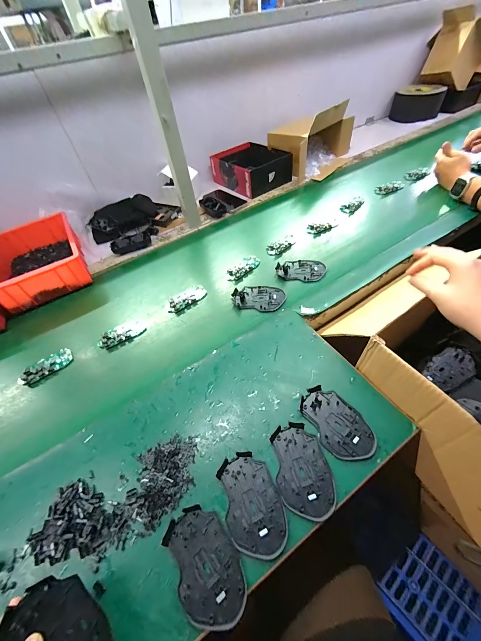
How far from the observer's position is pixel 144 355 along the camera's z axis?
51.0cm

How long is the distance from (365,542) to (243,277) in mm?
651

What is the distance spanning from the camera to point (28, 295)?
600 mm

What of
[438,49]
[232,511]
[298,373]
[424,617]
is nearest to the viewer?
[232,511]

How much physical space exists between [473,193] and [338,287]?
0.494 metres

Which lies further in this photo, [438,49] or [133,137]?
[438,49]

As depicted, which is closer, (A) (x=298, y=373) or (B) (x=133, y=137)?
(A) (x=298, y=373)

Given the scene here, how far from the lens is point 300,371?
1.493ft

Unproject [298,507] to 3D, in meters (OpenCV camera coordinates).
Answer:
(0.075, 0.242, 0.334)

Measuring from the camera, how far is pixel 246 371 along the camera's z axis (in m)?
0.464

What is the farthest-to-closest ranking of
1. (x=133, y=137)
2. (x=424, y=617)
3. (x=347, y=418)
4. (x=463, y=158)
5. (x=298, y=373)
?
1. (x=133, y=137)
2. (x=463, y=158)
3. (x=424, y=617)
4. (x=298, y=373)
5. (x=347, y=418)

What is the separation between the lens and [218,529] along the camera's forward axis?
32.7cm

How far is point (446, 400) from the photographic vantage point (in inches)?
13.16

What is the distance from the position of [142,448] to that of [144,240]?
56.5 cm

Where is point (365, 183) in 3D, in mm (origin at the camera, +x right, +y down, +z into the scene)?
(418, -459, 863)

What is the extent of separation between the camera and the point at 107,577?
0.310 metres

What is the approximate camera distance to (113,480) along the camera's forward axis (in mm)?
372

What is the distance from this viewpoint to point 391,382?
0.398 m

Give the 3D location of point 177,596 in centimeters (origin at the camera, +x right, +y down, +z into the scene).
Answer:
(-7.2, 31.6, 29.4)

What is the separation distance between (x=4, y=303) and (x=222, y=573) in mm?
663

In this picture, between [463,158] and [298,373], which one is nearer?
[298,373]

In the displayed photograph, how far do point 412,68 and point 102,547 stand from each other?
6.271 feet

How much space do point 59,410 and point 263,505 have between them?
0.386m
